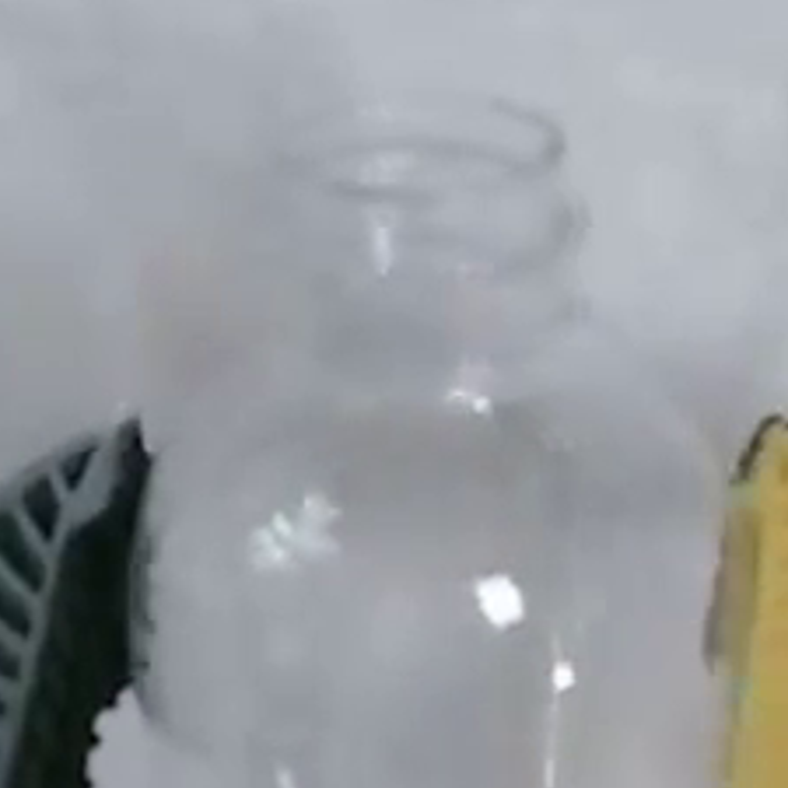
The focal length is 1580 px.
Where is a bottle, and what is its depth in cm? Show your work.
Position in the image: (425, 558)
Edge pixels: (138, 584), (709, 584)
Size in the image = 709 - 138 = 571 px
Physical size ~ 4.4 cm
Distance = focal length * physical size / size in the image = 1580 * 4.4 / 571 = 12.2 cm
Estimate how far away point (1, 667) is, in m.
0.10
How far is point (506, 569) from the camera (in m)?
0.12
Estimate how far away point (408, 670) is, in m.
0.12
